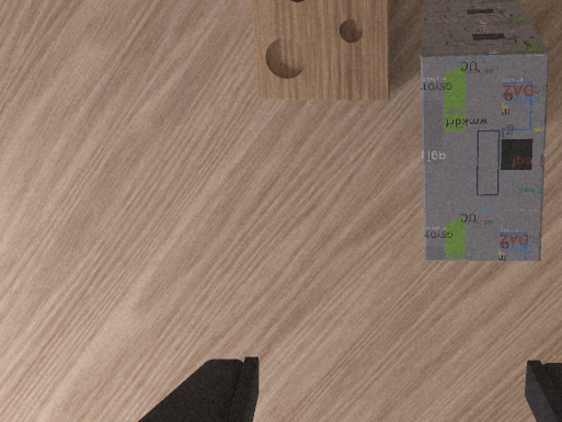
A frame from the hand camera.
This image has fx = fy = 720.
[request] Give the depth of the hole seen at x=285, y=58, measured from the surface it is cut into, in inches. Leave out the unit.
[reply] 0.2
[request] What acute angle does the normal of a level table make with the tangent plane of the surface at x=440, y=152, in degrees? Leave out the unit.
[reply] 90
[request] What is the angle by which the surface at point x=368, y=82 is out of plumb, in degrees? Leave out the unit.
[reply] 90
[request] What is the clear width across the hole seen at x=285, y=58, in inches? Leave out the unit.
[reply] 0.9
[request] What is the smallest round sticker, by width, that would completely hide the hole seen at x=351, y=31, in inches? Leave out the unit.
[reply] 0.5
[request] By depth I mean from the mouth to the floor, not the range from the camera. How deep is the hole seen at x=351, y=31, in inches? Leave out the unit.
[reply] 0.2
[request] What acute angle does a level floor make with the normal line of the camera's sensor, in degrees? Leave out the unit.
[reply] 62
